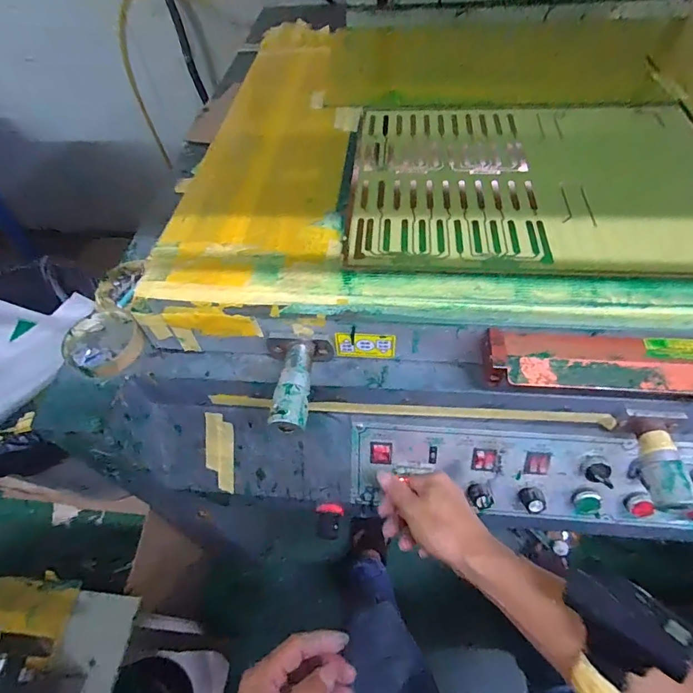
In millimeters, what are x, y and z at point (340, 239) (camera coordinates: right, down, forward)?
(-6, -116, 463)

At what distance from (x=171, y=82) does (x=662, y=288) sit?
1579 millimetres

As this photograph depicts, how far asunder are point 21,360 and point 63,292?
20.6cm

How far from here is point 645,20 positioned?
32.79 inches

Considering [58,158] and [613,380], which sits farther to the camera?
[58,158]

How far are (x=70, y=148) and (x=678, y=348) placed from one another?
6.210 ft

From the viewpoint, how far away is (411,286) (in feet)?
1.374

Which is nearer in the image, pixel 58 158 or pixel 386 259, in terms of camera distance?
pixel 386 259

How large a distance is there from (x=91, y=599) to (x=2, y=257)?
5.230 ft

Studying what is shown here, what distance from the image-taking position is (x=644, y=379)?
362mm

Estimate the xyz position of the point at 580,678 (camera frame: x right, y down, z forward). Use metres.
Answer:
(0.158, 0.224, 0.289)

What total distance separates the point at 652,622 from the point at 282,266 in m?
0.401

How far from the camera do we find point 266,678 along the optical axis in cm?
34.1

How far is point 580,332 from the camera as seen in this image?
0.390 m

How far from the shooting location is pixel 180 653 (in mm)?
887

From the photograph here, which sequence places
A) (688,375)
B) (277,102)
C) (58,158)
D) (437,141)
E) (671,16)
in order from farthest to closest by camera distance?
(58,158) > (671,16) > (277,102) > (437,141) > (688,375)

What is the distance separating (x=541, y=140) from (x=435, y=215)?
207 millimetres

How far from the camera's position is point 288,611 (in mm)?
1017

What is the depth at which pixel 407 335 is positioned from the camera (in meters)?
0.417

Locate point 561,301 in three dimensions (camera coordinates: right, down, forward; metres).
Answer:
(0.202, -0.043, 0.402)

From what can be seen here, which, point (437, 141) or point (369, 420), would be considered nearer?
point (369, 420)

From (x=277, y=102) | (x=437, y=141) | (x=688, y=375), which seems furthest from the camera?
(x=277, y=102)

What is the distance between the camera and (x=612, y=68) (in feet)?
2.892
